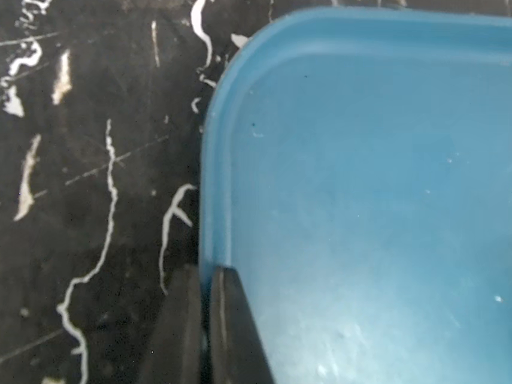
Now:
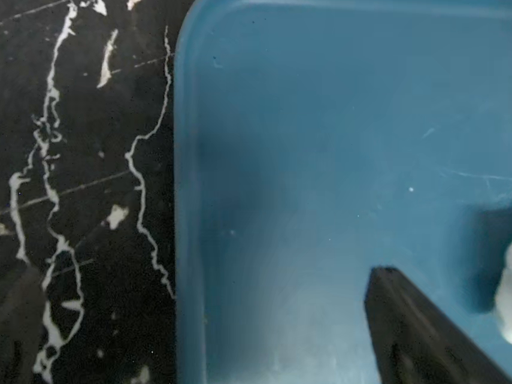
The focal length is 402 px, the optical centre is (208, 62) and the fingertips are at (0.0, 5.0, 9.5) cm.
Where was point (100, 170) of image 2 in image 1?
[24, 334]
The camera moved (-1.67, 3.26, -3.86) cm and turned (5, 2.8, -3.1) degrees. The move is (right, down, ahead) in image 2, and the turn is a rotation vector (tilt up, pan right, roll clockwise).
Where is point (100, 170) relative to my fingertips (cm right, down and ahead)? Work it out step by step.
Same point in image 1: (24, 334)
Lens distortion: small
Corrected for the turn = (24, 334) rotated by (-5, -2.8, 3.1) degrees = (-31, 384)
Disparity in y = 384 - 170 = 214 px
Pixels from centre = 384 - 62 = 322 px
Depth = (focal length × move down - pixels from centre × move ahead) / disparity = (402 × 3.26 - 322 × (-3.86)) / 214 = (1310.52 - (-1242.92)) / 214 = 2553.44 / 214 = 11.9 cm
Right of the camera ≈ -3.2 cm
Down from the camera ≈ 3.0 cm
Offset = (right, down, depth) - fingertips = (-3.2, 3.0, 11.9) - (0.0, 5.0, 9.5) = (-3.2, -2.0, 2.4) cm
Is that point where the fingertips would close? no
